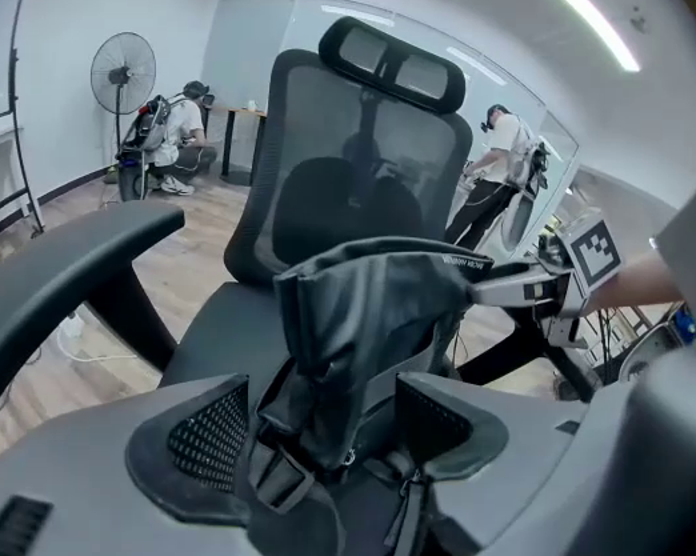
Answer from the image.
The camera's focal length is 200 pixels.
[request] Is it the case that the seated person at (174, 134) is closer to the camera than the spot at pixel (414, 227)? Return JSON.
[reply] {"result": false}
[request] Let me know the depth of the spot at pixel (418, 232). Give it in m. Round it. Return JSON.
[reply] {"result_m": 0.45}
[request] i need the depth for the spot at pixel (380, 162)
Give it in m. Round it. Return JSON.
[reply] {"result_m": 0.40}
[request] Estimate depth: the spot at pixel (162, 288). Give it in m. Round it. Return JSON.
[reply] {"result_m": 0.69}
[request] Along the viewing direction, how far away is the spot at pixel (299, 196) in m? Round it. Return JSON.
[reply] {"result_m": 0.36}
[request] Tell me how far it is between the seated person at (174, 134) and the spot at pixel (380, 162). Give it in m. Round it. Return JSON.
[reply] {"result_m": 1.66}
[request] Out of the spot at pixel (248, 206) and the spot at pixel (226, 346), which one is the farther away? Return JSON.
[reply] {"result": "spot at pixel (248, 206)"}
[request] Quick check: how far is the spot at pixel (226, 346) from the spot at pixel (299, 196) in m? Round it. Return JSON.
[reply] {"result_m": 0.29}
